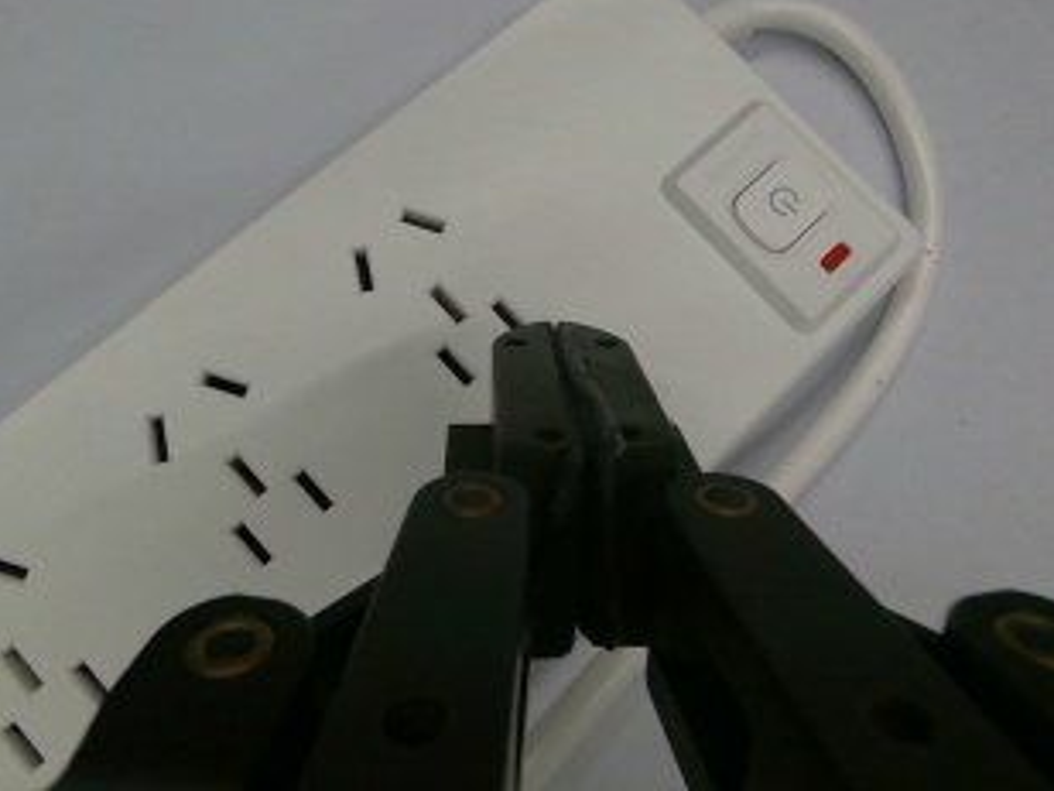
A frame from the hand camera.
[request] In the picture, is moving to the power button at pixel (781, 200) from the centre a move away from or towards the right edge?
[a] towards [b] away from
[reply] [a] towards
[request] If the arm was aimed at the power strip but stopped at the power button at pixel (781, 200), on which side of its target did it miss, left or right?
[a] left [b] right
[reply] [b] right
